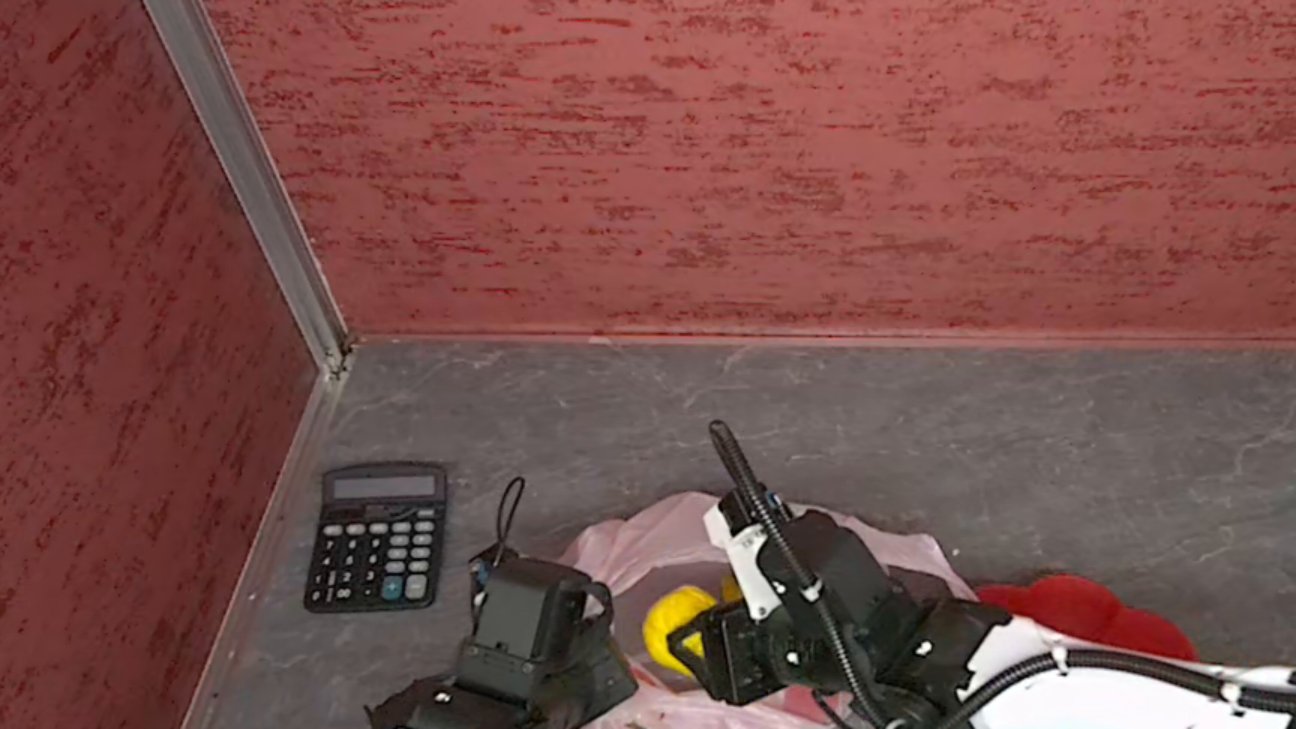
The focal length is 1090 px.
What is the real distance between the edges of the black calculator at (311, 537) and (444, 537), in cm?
12.9
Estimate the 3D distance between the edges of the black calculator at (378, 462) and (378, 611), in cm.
15.9
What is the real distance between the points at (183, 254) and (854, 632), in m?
0.742
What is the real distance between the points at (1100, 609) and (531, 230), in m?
0.692
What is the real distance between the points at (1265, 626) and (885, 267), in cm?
52.9
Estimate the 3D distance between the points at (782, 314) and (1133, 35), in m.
0.470
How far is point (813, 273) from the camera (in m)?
1.189
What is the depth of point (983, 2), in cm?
94.5
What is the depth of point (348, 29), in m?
0.976
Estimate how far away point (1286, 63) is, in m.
0.997
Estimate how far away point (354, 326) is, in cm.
126.8
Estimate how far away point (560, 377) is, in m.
1.214
